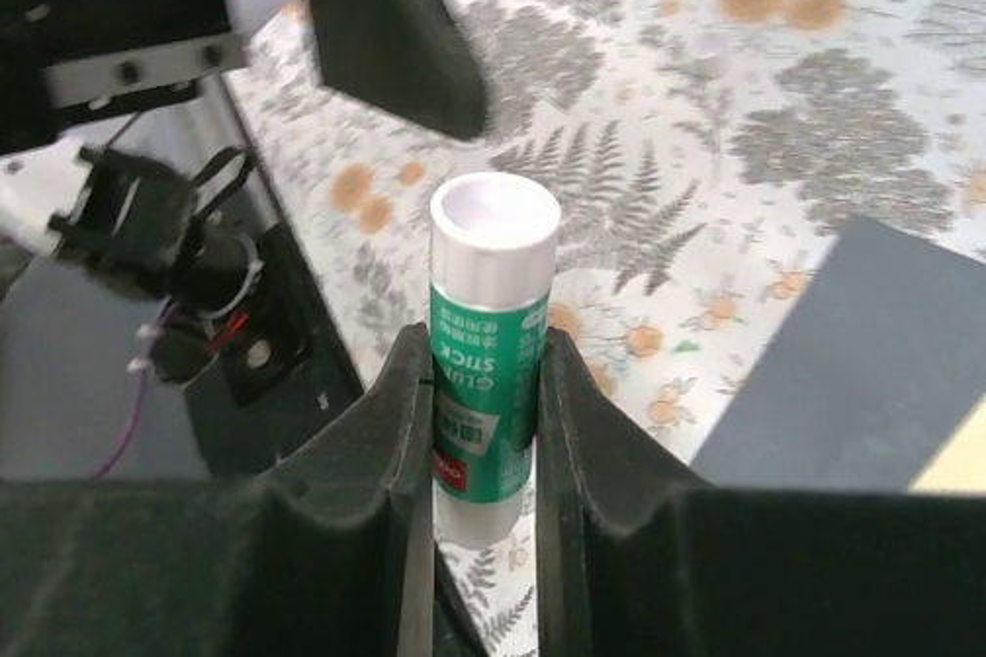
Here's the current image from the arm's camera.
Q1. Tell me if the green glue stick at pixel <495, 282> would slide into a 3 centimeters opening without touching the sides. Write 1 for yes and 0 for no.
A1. 1

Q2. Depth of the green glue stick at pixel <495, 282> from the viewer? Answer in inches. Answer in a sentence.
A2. The camera is separated from the green glue stick at pixel <495, 282> by 4.3 inches.

